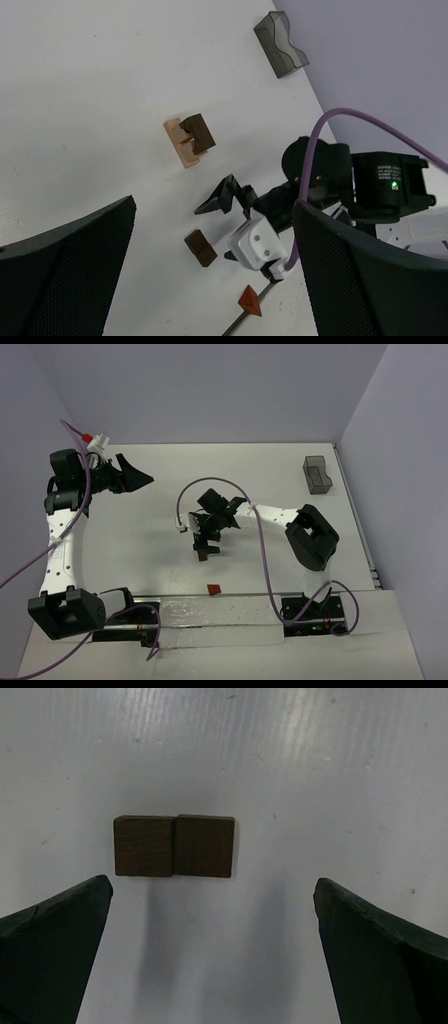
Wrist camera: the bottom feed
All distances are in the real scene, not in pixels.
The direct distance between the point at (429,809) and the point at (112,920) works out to 18.2 cm.
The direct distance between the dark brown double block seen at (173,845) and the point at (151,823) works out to 1.5 cm.
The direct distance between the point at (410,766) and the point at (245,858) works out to 9.7 cm.
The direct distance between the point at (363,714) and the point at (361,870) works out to 8.0 cm.
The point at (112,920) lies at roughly 20.3 cm from the camera.
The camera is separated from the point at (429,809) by 18.6 cm.
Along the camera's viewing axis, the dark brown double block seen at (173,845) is 18.0 cm out.
